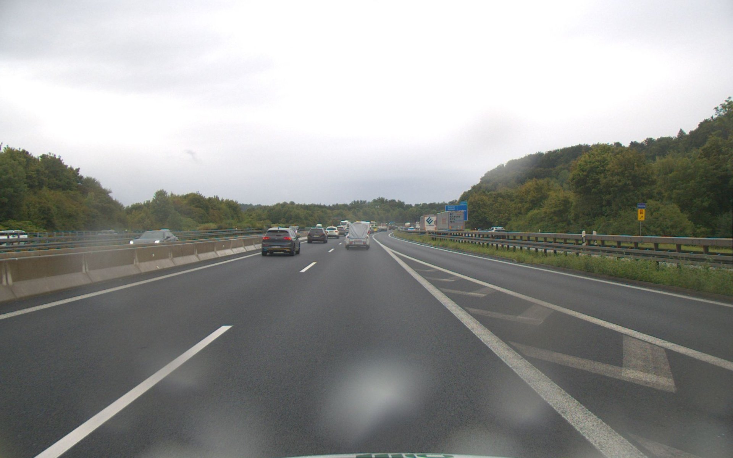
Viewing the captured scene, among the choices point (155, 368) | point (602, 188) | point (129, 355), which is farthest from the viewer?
point (602, 188)

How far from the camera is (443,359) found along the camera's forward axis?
24.1 feet

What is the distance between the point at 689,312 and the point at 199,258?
19636 mm

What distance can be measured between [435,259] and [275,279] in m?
13.7

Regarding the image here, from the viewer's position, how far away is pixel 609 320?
10.5m

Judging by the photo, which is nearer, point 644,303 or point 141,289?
point 644,303

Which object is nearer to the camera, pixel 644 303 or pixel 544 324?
pixel 544 324

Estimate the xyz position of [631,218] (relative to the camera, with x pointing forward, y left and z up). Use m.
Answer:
(56.07, -23.52, 0.58)

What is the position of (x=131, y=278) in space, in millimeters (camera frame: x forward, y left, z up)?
(17952, 7017, -1480)

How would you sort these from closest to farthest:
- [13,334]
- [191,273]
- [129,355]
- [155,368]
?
[155,368] < [129,355] < [13,334] < [191,273]

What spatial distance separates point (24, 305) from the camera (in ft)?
38.6

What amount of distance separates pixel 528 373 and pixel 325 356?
2372 millimetres

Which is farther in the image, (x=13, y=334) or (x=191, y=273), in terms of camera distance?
(x=191, y=273)

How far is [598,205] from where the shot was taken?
65113 millimetres

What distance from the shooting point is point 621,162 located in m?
60.4

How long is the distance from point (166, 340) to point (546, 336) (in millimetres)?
5429

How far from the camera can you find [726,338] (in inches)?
350

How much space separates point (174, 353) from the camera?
7.34 m

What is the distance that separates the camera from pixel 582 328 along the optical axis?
958 centimetres

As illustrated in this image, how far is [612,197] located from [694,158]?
13123 mm

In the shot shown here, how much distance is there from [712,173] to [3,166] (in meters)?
84.0

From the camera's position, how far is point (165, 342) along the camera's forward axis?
8.18 metres

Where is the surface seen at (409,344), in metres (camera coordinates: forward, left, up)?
(8.24, -0.49, -1.52)
